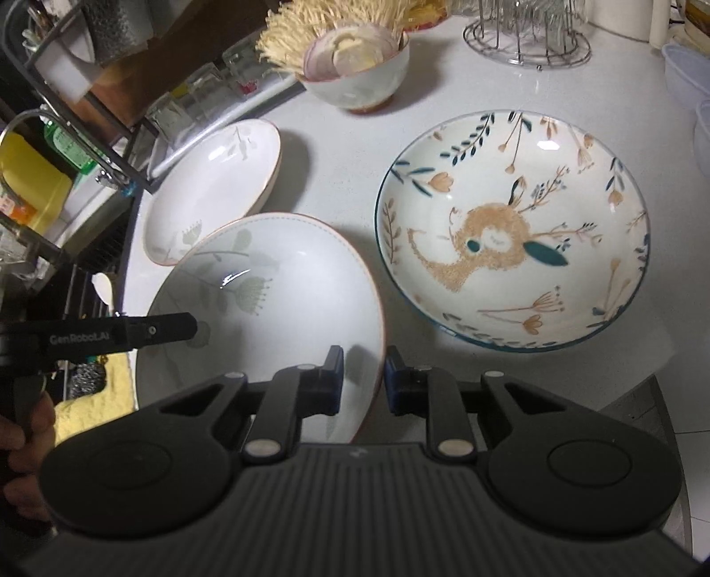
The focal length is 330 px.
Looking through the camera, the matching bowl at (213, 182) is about 34 centimeters away.
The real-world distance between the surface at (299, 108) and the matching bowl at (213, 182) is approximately 14 centimeters.
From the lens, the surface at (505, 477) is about 4 centimeters away.
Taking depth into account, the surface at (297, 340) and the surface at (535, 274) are 15 centimeters apart.
